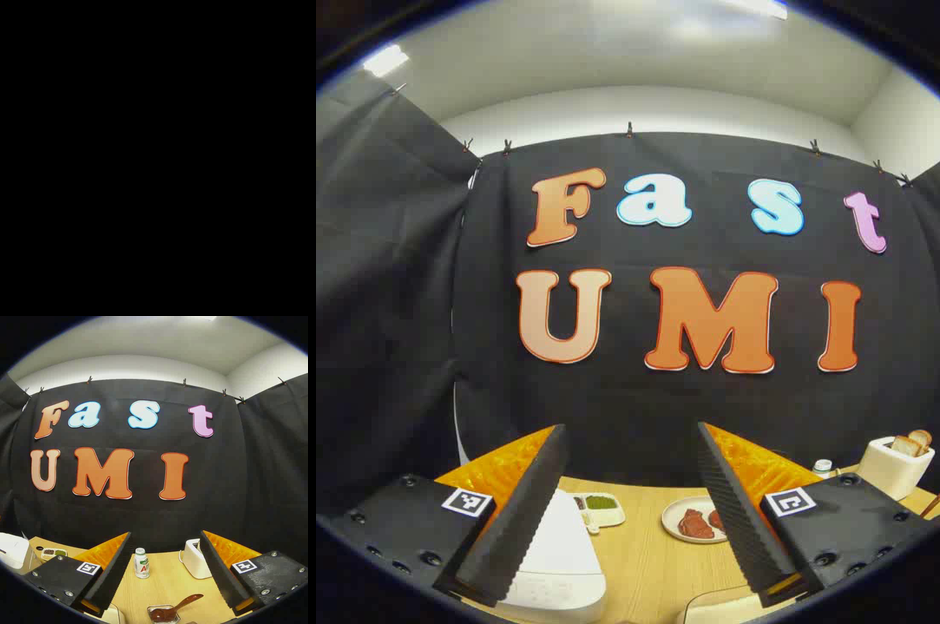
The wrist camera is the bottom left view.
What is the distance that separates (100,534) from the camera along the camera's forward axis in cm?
72.9

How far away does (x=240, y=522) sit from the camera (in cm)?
81.7

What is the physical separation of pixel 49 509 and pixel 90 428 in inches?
26.91

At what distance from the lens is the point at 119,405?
827mm

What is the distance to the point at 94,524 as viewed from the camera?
733 mm

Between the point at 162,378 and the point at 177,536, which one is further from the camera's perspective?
the point at 162,378

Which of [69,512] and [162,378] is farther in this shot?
[162,378]

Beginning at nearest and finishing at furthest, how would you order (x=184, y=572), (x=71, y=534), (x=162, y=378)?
(x=184, y=572)
(x=71, y=534)
(x=162, y=378)

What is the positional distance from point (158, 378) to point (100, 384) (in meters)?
0.502

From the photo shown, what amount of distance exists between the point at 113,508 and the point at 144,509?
0.597 feet

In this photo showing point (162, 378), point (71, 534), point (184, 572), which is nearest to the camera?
point (184, 572)

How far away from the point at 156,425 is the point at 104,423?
333 mm

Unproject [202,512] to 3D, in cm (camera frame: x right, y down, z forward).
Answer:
(31.2, 30.8, 81.0)

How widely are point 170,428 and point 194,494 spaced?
0.499 meters

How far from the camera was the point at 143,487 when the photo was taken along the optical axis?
78.7 cm

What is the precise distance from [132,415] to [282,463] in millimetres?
1041

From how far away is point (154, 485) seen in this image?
795 mm

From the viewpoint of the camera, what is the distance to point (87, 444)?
776mm

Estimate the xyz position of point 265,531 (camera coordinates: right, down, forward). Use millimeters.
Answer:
(709, 452, 581)

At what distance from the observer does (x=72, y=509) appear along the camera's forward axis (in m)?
0.730

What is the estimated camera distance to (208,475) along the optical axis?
0.839 metres

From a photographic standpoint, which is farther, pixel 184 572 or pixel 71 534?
pixel 71 534

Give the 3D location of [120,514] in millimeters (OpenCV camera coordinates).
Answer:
(-203, 292, 756)
